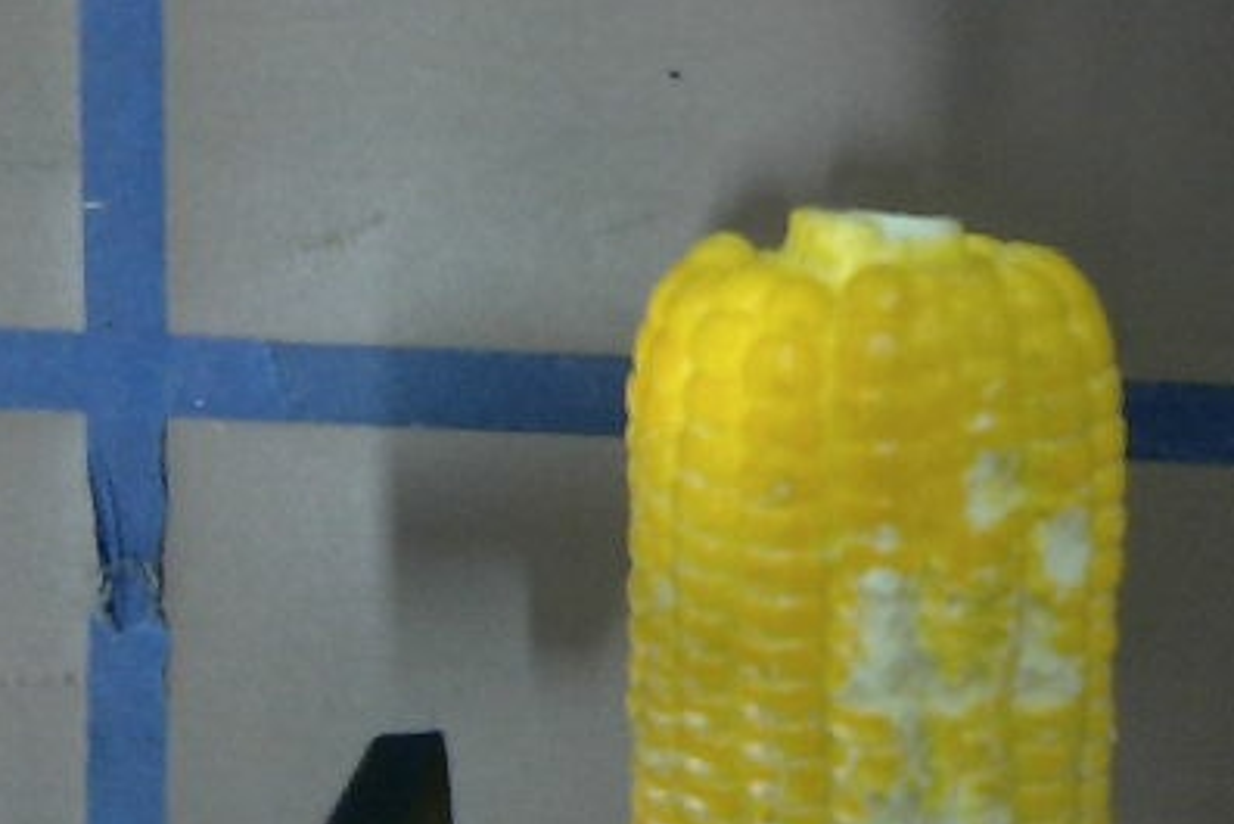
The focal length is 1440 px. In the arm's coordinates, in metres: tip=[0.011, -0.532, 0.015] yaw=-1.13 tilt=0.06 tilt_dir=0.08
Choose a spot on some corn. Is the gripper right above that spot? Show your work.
Corn: pixel (878, 427)
Where the gripper would land: (878, 761)
Offset right in the image ≈ -0.002 m
Offset up in the image ≈ 0.043 m
Image right, in the arm's axes = (cos(yaw), sin(yaw)) = (cos(-1.13), sin(-1.13)) = (0.427, -0.904)
Image up, in the arm's axes = (-sin(yaw), cos(yaw)) = (0.904, 0.427)
Move = offset right × image right + offset up × image up = -0.002 × (0.427, -0.904) + 0.043 × (0.904, 0.427) = (0.038, 0.020) m
Goal = tip + move = (0.011, -0.532) + (0.038, 0.020) = (0.049, -0.512) m
Length of the move = √(0.038² + 0.020²) = 0.043 m
Lined up (within 0.02 m)? 0.043 ≥ 0.02, so no
